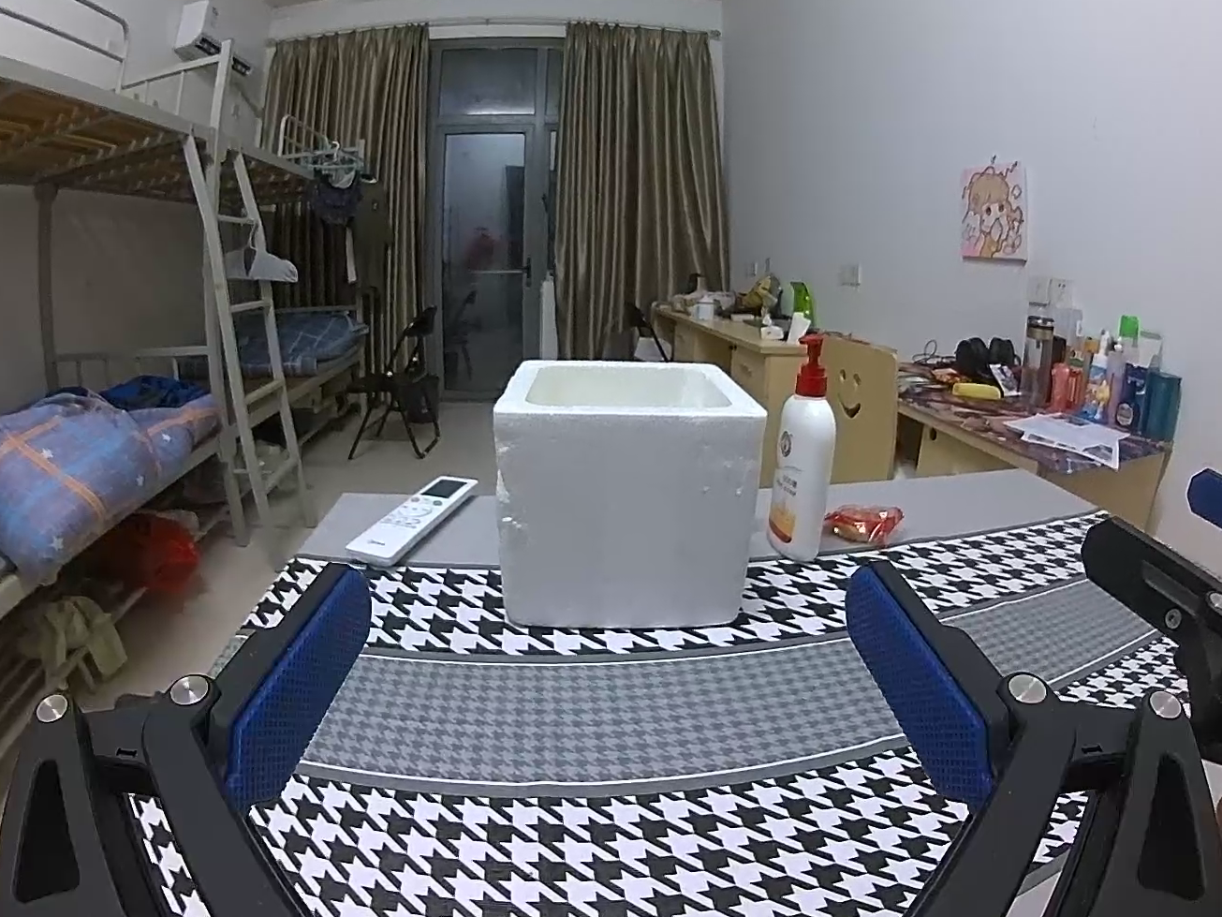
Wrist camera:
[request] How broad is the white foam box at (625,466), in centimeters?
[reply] 16.9 cm
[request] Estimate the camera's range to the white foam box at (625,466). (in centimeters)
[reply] 36.0 cm
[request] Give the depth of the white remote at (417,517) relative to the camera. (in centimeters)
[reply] 51.8 cm
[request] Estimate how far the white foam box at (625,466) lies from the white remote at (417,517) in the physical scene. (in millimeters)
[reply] 257 mm
